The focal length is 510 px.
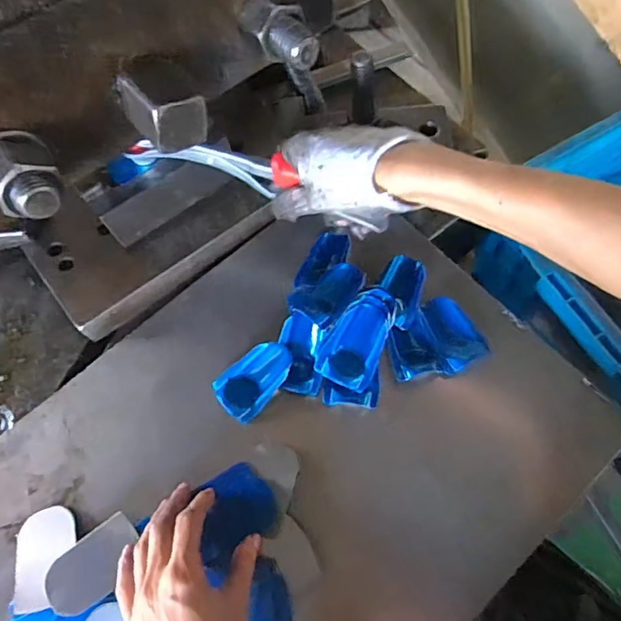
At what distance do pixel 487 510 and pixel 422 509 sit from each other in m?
0.051

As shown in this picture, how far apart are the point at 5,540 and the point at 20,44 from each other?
33.9cm

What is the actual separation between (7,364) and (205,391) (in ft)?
0.590

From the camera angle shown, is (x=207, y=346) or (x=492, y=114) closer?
(x=207, y=346)

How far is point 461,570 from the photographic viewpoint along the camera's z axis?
1.189 feet

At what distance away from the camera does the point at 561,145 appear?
1.677 feet

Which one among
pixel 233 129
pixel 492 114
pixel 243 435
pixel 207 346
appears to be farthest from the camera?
pixel 492 114

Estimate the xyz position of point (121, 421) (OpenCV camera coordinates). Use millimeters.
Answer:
(-150, 90, 417)

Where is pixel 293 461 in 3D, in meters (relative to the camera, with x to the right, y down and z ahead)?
(-0.012, 0.118, 0.391)

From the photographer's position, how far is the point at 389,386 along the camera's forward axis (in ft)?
1.355

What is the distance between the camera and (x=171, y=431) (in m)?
0.409

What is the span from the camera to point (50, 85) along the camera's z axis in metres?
0.247

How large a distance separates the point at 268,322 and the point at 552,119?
118.1 cm

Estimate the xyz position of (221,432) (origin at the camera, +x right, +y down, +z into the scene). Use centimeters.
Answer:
(-6.9, 9.7, 40.4)

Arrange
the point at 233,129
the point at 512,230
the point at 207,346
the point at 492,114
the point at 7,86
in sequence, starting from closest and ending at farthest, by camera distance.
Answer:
1. the point at 7,86
2. the point at 512,230
3. the point at 207,346
4. the point at 233,129
5. the point at 492,114

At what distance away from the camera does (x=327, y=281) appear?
0.433 metres

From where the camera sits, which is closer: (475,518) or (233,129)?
(475,518)

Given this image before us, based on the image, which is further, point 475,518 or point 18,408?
point 18,408

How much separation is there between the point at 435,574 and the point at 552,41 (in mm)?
1728

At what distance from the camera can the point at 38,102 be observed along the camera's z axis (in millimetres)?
248

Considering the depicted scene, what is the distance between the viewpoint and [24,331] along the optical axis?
472mm

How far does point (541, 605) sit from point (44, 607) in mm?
413

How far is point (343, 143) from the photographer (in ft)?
1.099
